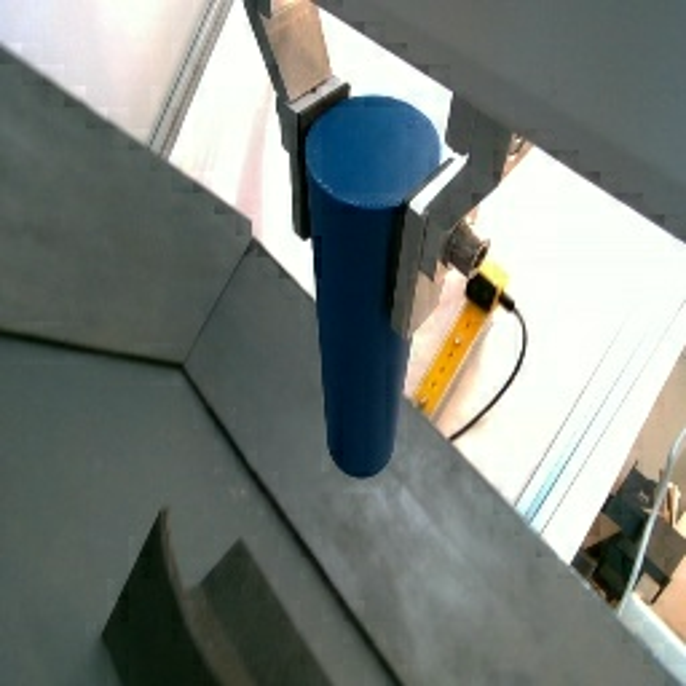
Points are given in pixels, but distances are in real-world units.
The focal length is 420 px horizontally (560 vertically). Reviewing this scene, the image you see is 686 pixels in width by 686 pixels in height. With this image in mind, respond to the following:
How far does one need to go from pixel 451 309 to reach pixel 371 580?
1.100ft

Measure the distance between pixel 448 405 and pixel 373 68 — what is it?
0.490 metres

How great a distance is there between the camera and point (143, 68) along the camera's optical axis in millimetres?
901

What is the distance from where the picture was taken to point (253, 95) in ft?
2.937

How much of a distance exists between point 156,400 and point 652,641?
88.7 centimetres

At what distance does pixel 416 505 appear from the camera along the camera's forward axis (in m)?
0.479

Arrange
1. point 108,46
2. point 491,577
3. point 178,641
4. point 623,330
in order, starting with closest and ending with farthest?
point 178,641
point 491,577
point 623,330
point 108,46

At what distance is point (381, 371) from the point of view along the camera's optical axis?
0.527 ft

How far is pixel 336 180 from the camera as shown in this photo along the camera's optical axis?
117 millimetres

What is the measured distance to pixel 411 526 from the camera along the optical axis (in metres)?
0.465

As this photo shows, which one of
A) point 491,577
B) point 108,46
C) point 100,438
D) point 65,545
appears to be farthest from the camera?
point 108,46

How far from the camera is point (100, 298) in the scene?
0.464 meters

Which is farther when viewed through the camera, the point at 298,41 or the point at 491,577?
the point at 491,577

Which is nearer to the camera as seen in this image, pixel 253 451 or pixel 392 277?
pixel 392 277

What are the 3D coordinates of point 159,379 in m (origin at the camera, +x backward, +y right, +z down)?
(-0.516, -0.216, 0.031)

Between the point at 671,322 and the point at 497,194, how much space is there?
259 millimetres

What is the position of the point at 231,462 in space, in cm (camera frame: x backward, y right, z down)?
(-48.8, -12.0, 10.2)

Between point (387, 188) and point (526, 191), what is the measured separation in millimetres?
590

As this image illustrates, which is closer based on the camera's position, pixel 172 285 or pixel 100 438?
pixel 100 438

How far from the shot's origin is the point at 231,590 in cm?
31.9

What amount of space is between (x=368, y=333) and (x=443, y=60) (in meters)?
0.078

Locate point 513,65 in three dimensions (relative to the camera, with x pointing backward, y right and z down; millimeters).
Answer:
(-68, 29, -34)

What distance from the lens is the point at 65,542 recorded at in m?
0.282
